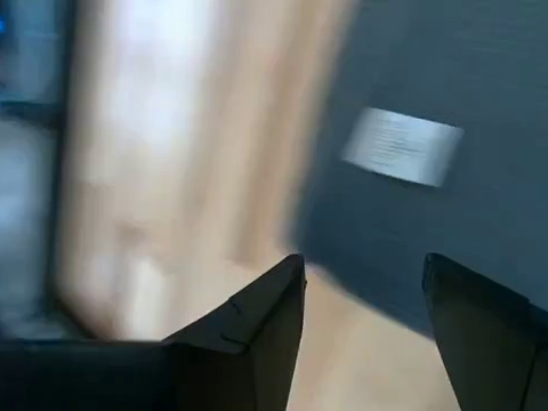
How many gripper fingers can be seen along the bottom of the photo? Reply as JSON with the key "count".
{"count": 2}
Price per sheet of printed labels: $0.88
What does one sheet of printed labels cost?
One sheet of printed labels costs $0.88.
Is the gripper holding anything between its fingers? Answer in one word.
No
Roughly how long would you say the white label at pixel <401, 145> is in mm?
Roughly 47 mm
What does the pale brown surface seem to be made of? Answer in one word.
Wood
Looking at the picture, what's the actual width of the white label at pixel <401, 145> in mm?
Roughly 27 mm
